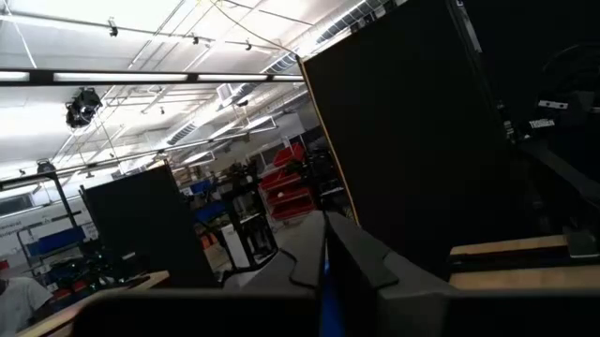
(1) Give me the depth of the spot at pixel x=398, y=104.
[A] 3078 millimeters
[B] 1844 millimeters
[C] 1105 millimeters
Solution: [C] 1105 millimeters
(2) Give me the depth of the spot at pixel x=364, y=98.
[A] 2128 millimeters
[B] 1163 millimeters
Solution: [B] 1163 millimeters
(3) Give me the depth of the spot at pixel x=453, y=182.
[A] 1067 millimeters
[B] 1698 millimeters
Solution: [A] 1067 millimeters
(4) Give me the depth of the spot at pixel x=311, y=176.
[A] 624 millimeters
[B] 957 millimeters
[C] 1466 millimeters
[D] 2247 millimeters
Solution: [D] 2247 millimeters
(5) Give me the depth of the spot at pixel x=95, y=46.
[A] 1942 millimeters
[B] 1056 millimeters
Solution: [A] 1942 millimeters
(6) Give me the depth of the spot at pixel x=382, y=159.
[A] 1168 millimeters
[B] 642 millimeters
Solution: [A] 1168 millimeters
